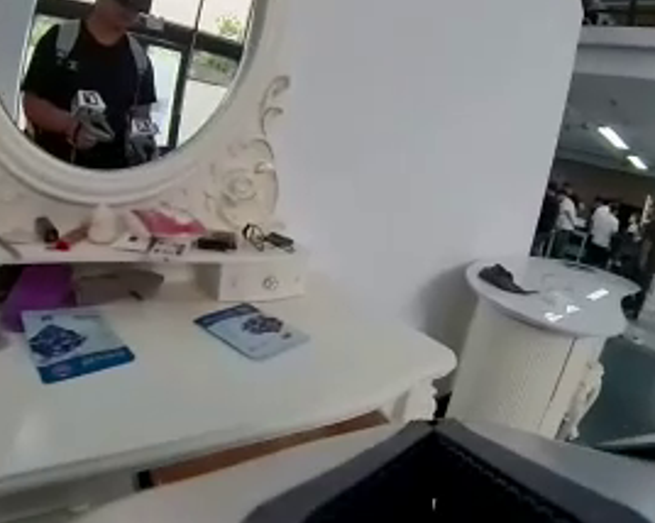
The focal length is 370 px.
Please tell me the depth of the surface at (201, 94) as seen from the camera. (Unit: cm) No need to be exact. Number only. 65
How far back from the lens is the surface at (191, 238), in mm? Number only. 587
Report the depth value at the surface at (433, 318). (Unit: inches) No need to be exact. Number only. 51
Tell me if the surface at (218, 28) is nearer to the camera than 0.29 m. no
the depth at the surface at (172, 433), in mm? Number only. 357
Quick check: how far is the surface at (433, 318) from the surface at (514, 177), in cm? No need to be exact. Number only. 66
